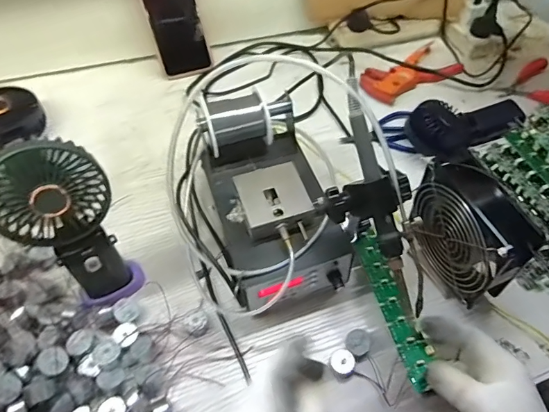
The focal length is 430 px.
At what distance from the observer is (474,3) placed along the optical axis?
670 millimetres

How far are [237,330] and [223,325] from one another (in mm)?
15

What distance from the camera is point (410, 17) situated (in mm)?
726

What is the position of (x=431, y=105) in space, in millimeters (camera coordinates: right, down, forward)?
(205, -132, 539)

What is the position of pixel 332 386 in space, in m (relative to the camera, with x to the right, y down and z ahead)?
(0.054, 0.166, 0.387)

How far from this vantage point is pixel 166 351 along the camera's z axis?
411mm

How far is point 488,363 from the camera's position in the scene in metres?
0.339

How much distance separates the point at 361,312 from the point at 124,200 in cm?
31.1

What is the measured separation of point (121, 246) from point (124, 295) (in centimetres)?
7.1

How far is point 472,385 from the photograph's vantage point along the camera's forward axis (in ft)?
1.084

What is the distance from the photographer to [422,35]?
709 millimetres

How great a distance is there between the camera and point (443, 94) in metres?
0.623

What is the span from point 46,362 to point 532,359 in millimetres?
446

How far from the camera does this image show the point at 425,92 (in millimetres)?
612

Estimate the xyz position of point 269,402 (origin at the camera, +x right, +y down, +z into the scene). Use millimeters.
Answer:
(-3, 126, 274)

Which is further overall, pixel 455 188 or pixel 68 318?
pixel 68 318

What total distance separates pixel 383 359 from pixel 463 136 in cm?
29.9

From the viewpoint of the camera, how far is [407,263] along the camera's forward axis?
1.533 feet

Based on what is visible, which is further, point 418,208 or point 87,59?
point 87,59

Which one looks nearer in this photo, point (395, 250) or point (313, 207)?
point (395, 250)

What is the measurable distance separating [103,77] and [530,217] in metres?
0.600

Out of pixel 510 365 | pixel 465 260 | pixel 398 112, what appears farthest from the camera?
pixel 398 112

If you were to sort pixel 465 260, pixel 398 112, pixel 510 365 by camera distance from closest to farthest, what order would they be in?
pixel 510 365, pixel 465 260, pixel 398 112
